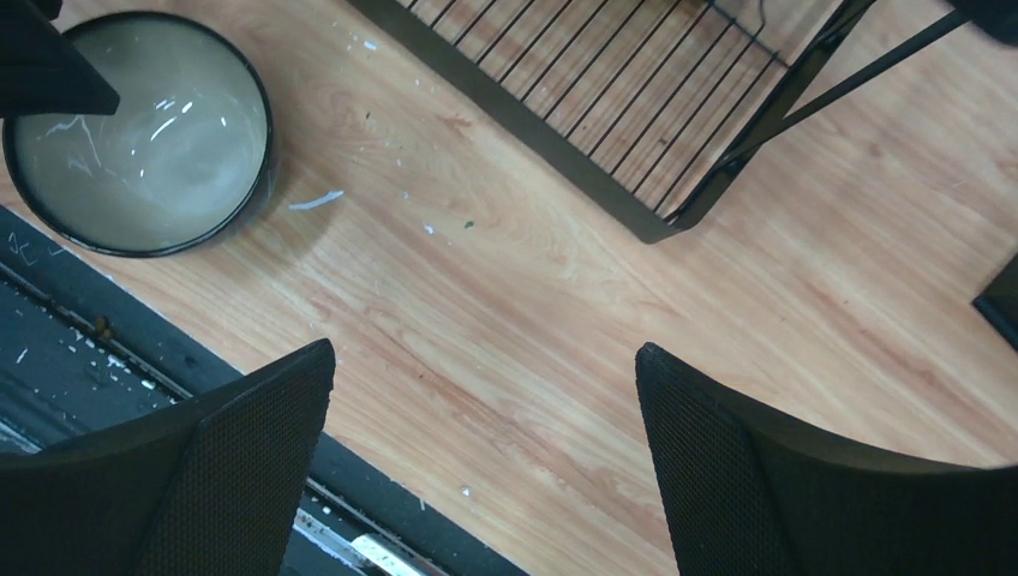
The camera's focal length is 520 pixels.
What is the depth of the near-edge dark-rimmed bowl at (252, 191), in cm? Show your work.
Actual size ≈ 12.4 cm
Opposite edges: (80, 245), (220, 35)
Size in the image = √((220 − 80)² + (245 − 35)²) = 252 px
Distance = focal length × actual size ÷ size in the image = 520 × 12.4 ÷ 252 = 25.6 cm
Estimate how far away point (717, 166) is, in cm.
29.9
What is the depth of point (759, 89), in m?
0.355
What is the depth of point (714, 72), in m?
0.352
